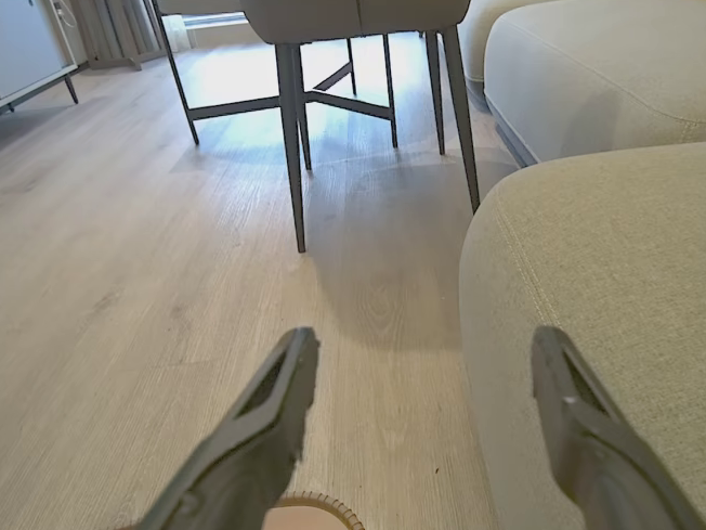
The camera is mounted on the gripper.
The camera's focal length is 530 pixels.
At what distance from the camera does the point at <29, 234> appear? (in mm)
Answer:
1458 mm.
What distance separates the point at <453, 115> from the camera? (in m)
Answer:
1.748 m.
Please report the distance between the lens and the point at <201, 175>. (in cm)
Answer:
162.1 cm.
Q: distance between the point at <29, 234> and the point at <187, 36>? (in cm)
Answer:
212.4 cm.
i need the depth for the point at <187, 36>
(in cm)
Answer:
317.2 cm.
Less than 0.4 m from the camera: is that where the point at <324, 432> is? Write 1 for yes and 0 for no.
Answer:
0
